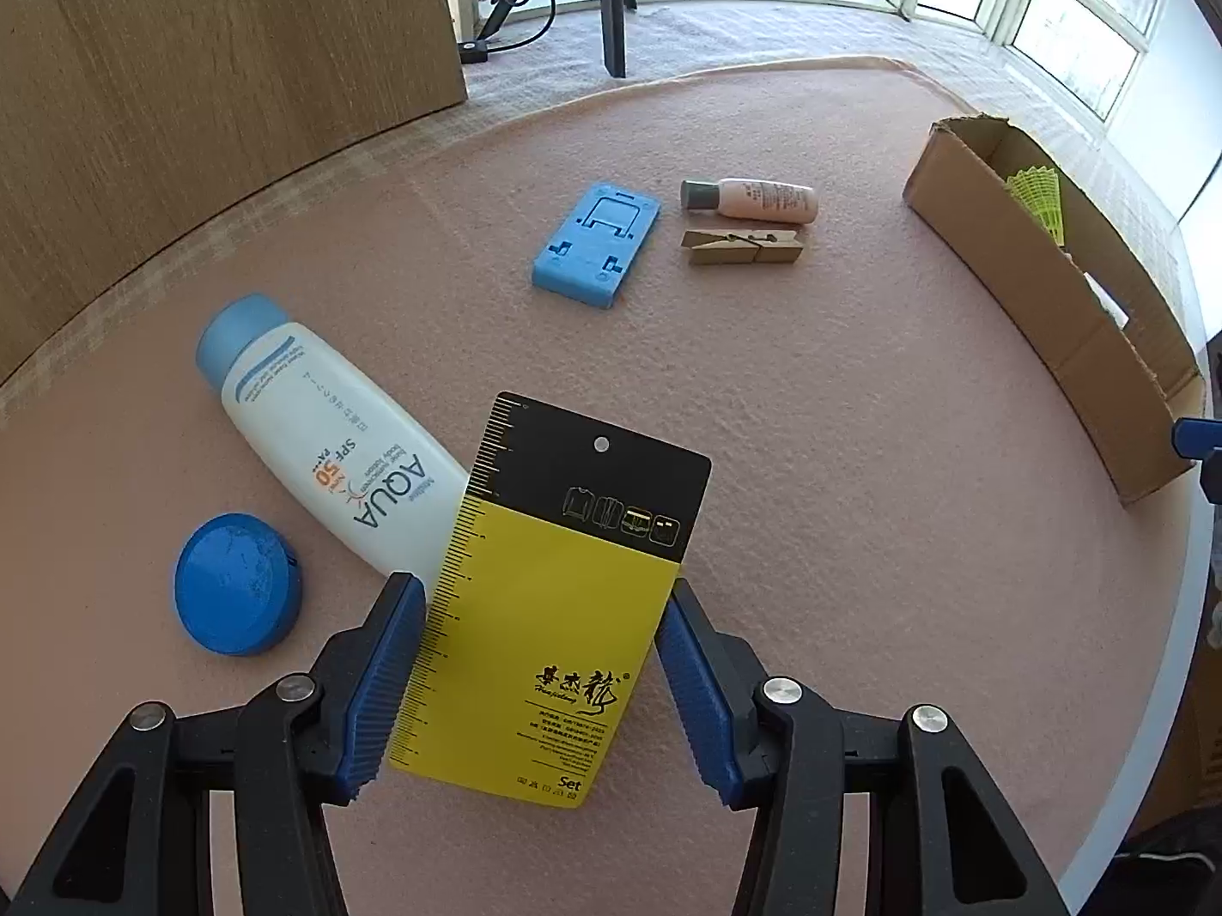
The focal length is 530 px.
Prompt: Checking: how far is the yellow-black card located at column 576, row 513 from the round blue plastic lid located at column 237, row 579? Tell me briefly.
Response: Approximately 121 mm.

Prompt: In this image, is the yellow-black card narrower than 22 mm? Answer yes or no.
Response: No

Prompt: What's the depth to the yellow-black card? Tell me briefly.
Response: 113 mm or so.

